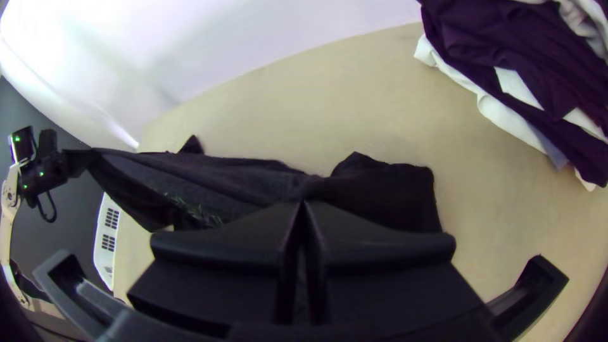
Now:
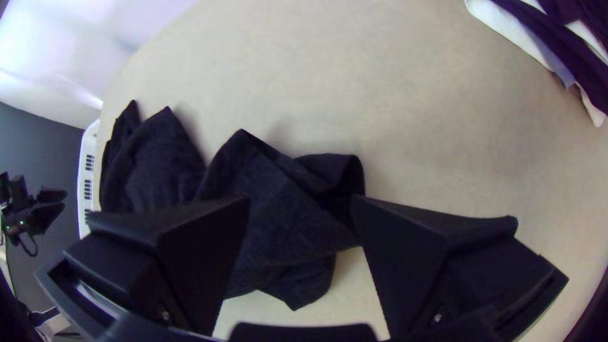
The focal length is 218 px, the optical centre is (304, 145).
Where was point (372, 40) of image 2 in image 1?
[398, 146]
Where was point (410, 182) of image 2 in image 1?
hidden
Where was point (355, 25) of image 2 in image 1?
[385, 131]
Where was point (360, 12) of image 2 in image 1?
[390, 117]
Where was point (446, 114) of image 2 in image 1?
[450, 210]
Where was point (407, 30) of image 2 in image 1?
[427, 136]
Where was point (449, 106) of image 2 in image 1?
[454, 203]
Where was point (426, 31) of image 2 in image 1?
[442, 137]
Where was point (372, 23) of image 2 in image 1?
[399, 130]
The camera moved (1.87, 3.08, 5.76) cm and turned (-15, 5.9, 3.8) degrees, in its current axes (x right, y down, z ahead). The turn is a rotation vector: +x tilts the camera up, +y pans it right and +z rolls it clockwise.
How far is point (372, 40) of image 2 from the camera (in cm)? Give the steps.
In image 1: (398, 146)
Lens distortion: too large to triangulate
Depth by eye ≈ 18.0 cm
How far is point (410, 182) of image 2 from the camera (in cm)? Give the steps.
In image 1: hidden, so can't triangulate
Depth by eye ≈ 14.9 cm
